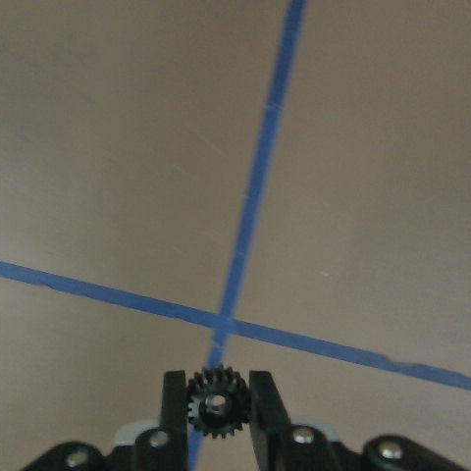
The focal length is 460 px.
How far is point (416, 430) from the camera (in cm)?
30.2
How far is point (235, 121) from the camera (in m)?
0.271
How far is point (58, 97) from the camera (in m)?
0.272
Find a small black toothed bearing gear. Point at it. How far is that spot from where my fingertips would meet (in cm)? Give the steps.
Where the fingertips would meet: pixel (217, 399), depth ≈ 16.0 cm
Small black toothed bearing gear: pixel (217, 390), depth ≈ 14.4 cm
Ahead = object depth − fingertip depth = 14.4 − 16.0 = -1.6 cm
Right of the fingertips ≈ -0.1 cm
Down from the fingertips ≈ -0.9 cm
Distance = √(ahead² + right² + down²) = √((-1.6)² + (-0.1)² + (-0.9)²) = 1.8 cm
